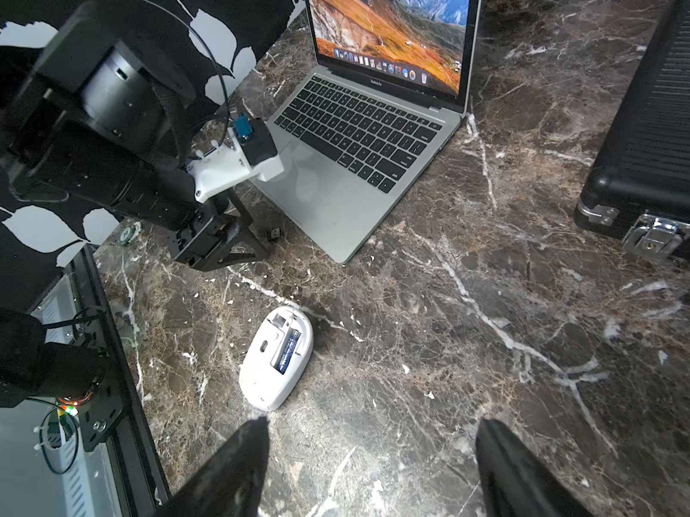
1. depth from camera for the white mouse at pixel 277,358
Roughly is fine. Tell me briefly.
The depth is 29 centimetres.
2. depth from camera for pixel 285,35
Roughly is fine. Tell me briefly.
The depth is 61 centimetres.
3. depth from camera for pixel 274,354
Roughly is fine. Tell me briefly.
The depth is 29 centimetres.
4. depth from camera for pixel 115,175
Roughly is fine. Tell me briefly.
The depth is 25 centimetres.
